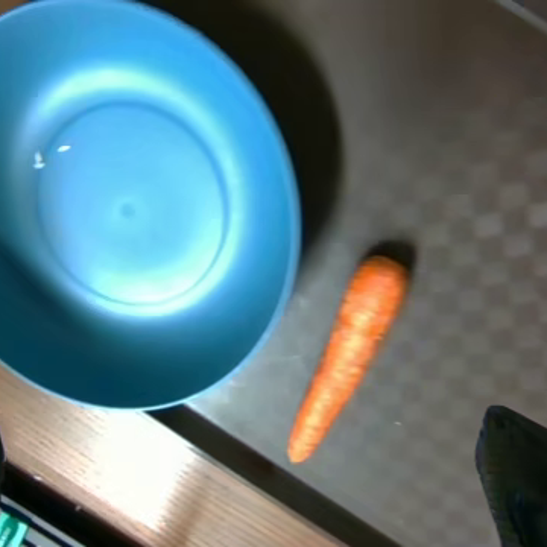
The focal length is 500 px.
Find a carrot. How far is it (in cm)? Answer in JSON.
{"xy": [379, 281], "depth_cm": 23.9}
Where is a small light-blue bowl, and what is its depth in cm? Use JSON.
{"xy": [108, 210], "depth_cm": 28.3}
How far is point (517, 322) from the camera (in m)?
0.255
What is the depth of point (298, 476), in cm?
31.2
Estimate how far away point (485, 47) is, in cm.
22.2
